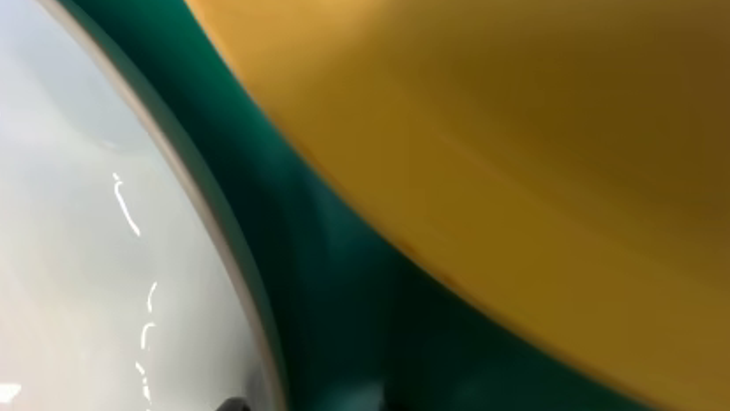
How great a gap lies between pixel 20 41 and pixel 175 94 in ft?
0.092

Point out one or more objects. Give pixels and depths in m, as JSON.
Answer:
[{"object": "yellow-green plate", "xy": [600, 136], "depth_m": 0.079}, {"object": "tray floor", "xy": [335, 313], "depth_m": 0.093}]

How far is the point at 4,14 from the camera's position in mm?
89

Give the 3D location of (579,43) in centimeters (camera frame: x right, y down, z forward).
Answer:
(2.7, -2.1, 7.6)

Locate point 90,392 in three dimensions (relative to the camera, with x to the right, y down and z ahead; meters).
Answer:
(-0.053, 0.036, 0.105)

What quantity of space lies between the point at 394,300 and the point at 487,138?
1.13 inches

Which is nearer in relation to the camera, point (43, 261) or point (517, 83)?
point (517, 83)

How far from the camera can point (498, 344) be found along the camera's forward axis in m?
0.089

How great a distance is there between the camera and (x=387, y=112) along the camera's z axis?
0.265 feet

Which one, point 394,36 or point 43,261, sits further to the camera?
point 43,261

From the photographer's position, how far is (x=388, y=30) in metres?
0.079

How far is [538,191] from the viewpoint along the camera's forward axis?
82mm

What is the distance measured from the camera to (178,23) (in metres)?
0.085

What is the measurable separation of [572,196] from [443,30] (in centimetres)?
2.9

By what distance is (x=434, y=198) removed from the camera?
8.1cm

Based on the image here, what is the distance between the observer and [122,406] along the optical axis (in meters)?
0.104

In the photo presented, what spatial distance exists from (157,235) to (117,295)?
0.051ft
